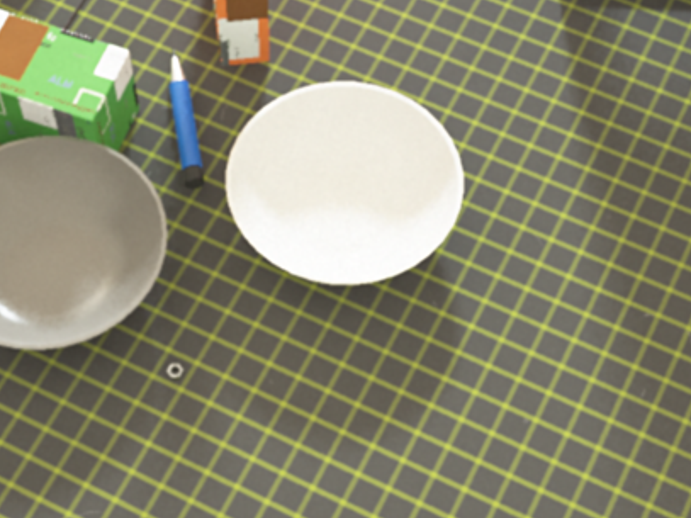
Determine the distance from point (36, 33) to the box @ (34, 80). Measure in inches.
1.7
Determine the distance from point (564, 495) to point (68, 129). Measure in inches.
17.2
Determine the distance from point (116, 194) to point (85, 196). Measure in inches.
1.0
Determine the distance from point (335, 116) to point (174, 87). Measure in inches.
5.1
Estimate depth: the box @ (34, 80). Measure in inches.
40.2
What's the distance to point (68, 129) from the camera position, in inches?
40.5
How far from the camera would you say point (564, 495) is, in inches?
37.8
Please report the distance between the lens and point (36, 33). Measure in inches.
41.0
